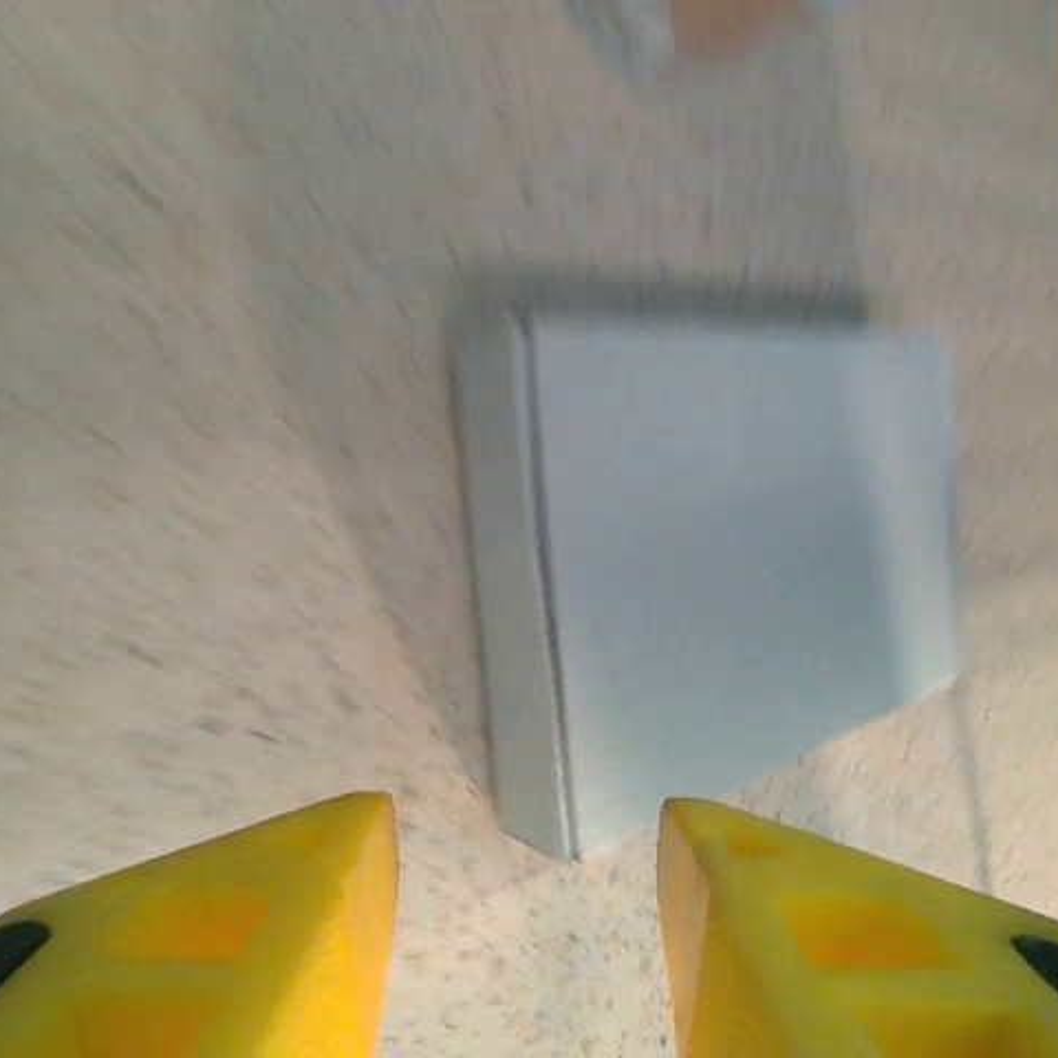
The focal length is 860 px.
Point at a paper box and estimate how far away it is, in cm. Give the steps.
Location: (737, 552)
Edges: (691, 293), (743, 786)
Apparent size = √((743 - 691)² + (786 - 293)²) = 496 px
Real size ≈ 15.1 cm
Depth = focal length × real size / apparent size = 860 × 15.1 / 496 = 26.2 cm
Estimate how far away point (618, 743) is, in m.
0.21
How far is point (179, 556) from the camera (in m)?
0.18
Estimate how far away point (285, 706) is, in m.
0.19
